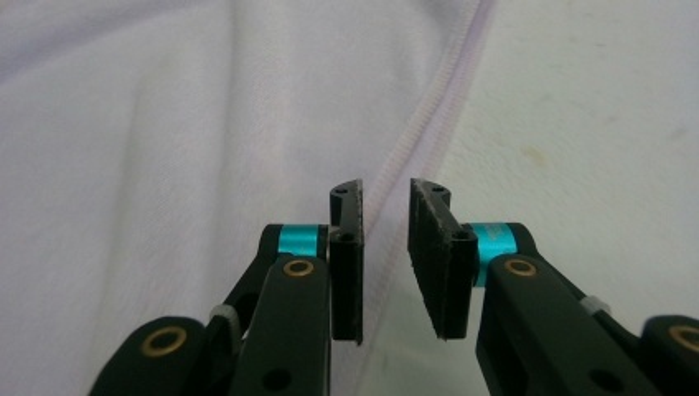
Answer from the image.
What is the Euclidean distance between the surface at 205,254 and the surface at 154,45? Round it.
approximately 16 centimeters

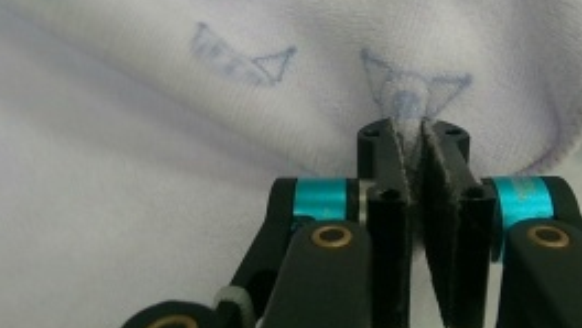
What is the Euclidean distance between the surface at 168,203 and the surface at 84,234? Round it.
approximately 2 centimeters

